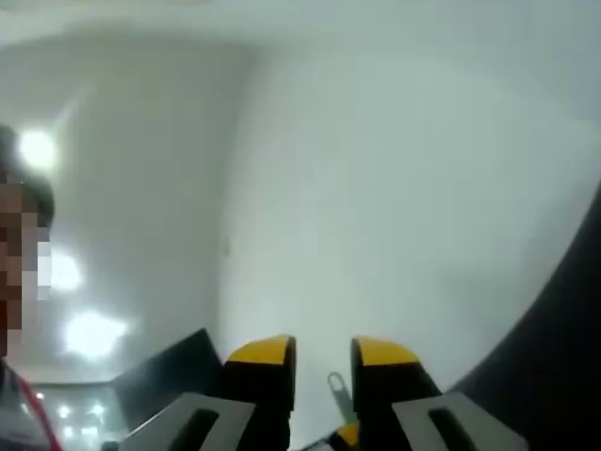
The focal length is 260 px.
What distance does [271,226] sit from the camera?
123.4 centimetres

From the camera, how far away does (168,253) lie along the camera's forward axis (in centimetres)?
153.8

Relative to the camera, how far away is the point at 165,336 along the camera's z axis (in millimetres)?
1731

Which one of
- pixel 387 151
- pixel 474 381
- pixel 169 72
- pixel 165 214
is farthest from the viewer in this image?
pixel 165 214

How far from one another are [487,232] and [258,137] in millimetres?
1139

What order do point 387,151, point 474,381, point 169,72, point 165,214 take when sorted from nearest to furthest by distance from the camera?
point 474,381
point 387,151
point 169,72
point 165,214

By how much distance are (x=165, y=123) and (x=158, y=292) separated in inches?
44.11

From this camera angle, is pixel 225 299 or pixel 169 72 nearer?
pixel 169 72

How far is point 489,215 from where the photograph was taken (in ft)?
1.531

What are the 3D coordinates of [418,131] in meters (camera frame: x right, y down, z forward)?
(0.305, -0.245, 0.591)

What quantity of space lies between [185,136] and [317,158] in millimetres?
862

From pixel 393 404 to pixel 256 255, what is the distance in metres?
1.375

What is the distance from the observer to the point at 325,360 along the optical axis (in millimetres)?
1003

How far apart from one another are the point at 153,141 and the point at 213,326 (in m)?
1.554

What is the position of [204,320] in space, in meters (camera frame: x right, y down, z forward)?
(-0.796, 0.774, 1.912)

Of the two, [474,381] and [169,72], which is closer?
[474,381]

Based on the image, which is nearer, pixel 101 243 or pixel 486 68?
pixel 486 68

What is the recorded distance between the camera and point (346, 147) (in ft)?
2.639

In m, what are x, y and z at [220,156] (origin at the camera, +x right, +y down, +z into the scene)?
(-0.504, -0.425, 1.510)

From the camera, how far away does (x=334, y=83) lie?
0.814 metres

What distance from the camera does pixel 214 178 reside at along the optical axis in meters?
1.553

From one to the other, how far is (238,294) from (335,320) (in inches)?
37.36

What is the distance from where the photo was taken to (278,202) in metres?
1.162
